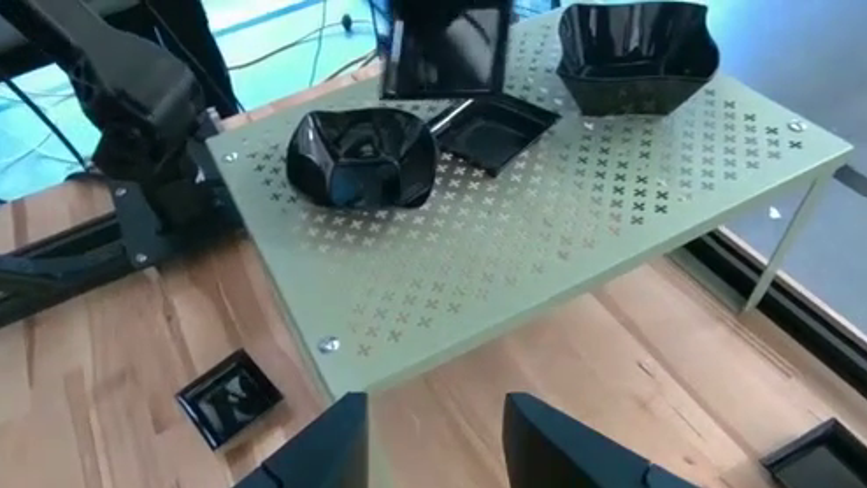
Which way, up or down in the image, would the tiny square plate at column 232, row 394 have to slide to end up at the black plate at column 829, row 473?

Down.

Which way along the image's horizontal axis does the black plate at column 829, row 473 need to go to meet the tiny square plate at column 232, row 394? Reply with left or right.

Left.

